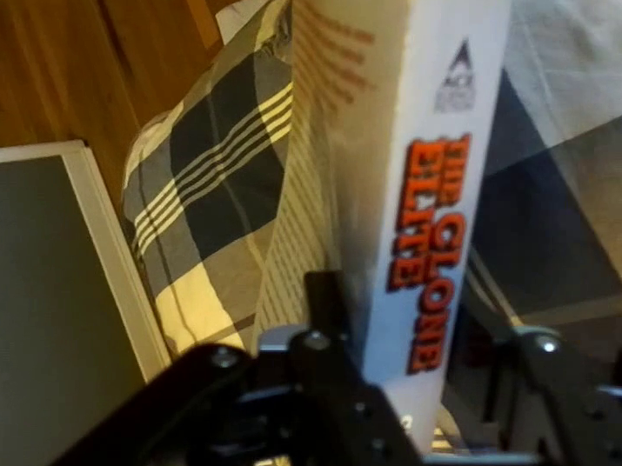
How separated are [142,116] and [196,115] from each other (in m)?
1.288

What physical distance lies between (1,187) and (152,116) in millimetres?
551

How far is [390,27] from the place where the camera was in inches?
4.55

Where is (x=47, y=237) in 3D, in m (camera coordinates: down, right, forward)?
(0.015, -0.841, 1.980)

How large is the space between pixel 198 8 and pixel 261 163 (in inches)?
45.44

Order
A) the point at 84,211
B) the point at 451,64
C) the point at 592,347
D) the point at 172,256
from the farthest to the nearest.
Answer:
the point at 84,211, the point at 172,256, the point at 592,347, the point at 451,64

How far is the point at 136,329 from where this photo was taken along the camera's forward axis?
205.7 cm

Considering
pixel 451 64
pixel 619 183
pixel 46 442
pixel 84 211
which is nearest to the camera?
pixel 451 64

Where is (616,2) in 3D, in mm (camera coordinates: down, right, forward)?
(-91, 119, 263)

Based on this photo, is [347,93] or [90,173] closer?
[347,93]

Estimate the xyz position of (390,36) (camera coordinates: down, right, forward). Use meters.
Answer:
(-0.035, 0.014, 0.116)

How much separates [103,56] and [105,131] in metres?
0.238

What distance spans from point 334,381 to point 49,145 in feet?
7.192

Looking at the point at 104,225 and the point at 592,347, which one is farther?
the point at 104,225

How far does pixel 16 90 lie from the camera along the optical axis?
245.4 cm

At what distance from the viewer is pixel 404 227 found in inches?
5.04

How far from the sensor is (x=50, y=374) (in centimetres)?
183.7

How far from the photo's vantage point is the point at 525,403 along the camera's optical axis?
10.7 centimetres

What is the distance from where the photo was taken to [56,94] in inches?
87.79

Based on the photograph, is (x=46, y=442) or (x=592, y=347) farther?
(x=46, y=442)

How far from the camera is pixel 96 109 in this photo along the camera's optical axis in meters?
2.064

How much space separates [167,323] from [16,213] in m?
1.406

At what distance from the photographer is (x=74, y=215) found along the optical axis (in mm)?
2060
